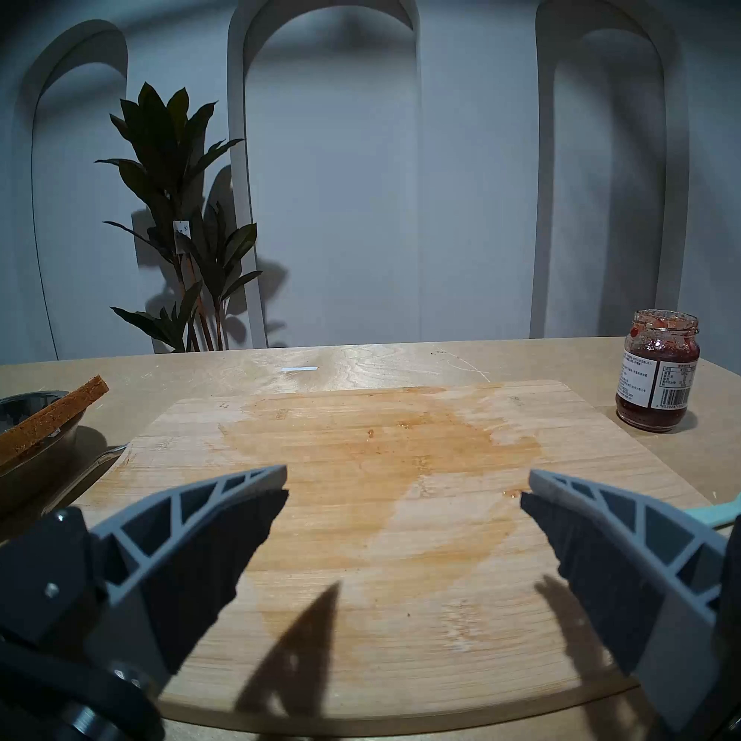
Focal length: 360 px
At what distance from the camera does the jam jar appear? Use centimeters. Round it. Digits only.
25
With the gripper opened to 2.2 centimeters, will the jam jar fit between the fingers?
no
